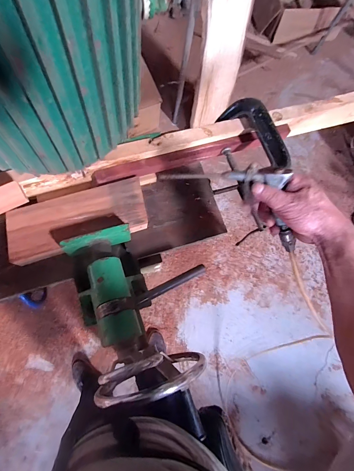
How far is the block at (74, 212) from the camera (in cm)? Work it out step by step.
Opposite edges: (6, 240), (144, 203)
Real size ≈ 26.6 cm
Size in pixels = √((144 - 6)² + (240 - 203)²) = 143 px
Focal length ≈ 260 px
Depth = focal length × real size / size in pixels = 260 × 26.6 / 143 = 48.4 cm
